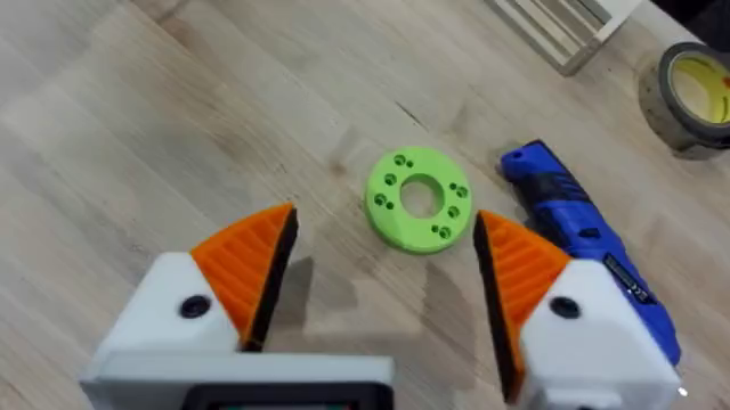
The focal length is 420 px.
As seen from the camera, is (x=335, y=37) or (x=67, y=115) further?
(x=335, y=37)

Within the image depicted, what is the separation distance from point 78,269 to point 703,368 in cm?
50.2

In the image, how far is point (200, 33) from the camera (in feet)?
1.182

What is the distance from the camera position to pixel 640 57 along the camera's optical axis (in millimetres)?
446

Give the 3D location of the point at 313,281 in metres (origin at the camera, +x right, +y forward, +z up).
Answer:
(-0.043, 0.318, -0.064)

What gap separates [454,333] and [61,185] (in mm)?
316

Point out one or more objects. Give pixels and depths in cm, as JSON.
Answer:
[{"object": "screwdriver", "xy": [582, 229], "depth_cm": 32.9}, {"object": "green disc", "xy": [419, 197], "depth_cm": 35.0}]

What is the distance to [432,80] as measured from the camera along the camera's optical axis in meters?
0.389

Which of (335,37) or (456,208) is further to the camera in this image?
(335,37)

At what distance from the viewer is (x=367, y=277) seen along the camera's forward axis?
32.7 centimetres

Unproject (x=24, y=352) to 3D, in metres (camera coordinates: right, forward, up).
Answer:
(-0.227, 0.273, -0.101)

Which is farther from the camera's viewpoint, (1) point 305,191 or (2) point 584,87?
(2) point 584,87

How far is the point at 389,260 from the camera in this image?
1.095 feet

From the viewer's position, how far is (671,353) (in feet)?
0.961

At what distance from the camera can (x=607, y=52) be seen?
43.9 centimetres

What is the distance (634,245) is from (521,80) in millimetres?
186

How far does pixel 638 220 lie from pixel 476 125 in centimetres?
17.4

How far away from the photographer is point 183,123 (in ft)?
1.099
